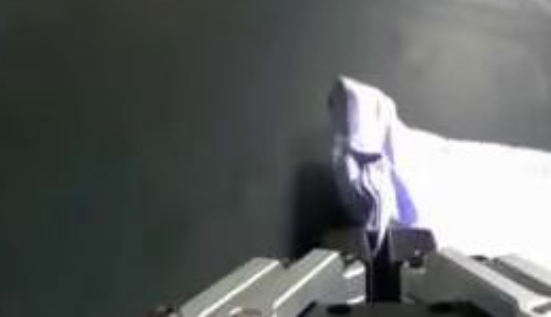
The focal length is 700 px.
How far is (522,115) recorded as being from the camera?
1.067 feet

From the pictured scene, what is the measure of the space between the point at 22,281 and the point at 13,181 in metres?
0.05

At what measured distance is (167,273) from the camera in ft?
0.81

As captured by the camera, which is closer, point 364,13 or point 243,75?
point 243,75

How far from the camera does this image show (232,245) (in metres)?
0.26

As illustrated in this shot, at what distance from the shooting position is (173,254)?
25.2 centimetres

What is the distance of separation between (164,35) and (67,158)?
4.27 inches

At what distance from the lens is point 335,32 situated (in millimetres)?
384

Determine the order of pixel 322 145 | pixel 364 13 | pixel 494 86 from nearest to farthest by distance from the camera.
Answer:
pixel 322 145 < pixel 494 86 < pixel 364 13

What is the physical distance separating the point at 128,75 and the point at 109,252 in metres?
0.12

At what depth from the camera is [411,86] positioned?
0.34 meters

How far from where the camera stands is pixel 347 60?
0.36 meters

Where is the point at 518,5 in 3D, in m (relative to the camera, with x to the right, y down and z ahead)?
(0.153, -0.096, 0.421)

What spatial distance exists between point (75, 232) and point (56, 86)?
101 mm

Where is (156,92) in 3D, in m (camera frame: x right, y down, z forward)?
(-0.055, -0.031, 0.333)

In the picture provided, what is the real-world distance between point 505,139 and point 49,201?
19.1cm

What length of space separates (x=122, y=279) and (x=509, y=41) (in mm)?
253

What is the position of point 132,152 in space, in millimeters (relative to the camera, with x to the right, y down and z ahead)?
(-58, -3, 297)

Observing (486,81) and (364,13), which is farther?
(364,13)

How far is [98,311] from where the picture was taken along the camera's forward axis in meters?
0.23

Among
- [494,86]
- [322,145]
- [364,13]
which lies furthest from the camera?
[364,13]

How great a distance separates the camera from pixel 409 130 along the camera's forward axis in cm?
29.9
